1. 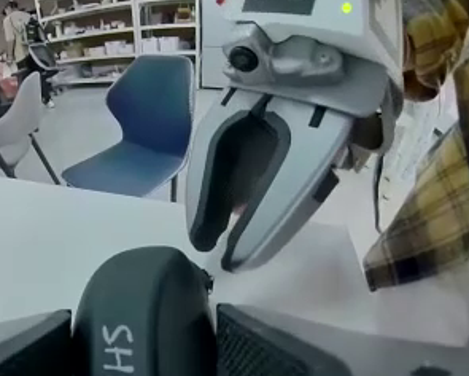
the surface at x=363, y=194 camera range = 82 inches
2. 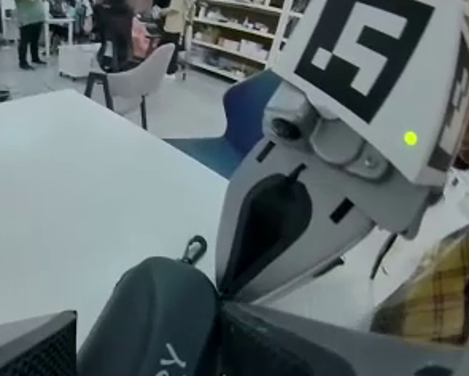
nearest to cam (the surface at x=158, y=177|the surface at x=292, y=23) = The surface at x=158, y=177
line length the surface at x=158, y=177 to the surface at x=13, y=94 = 118 inches
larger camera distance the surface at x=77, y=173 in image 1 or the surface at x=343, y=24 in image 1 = The surface at x=77, y=173 in image 1
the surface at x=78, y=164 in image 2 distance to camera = 9 inches
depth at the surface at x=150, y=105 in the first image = 37 inches
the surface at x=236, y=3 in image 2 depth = 145 inches
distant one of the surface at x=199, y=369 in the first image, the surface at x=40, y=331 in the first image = The surface at x=199, y=369 in the first image
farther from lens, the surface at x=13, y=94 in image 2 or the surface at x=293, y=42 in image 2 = The surface at x=13, y=94 in image 2
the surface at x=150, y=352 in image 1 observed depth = 3 inches
